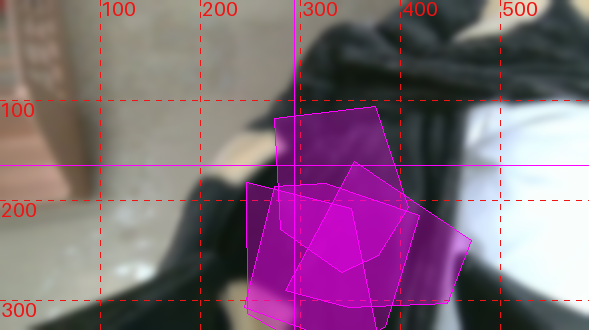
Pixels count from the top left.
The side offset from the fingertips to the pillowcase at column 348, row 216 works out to 0.4 cm to the right.
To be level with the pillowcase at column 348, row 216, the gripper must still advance 3.3 cm.
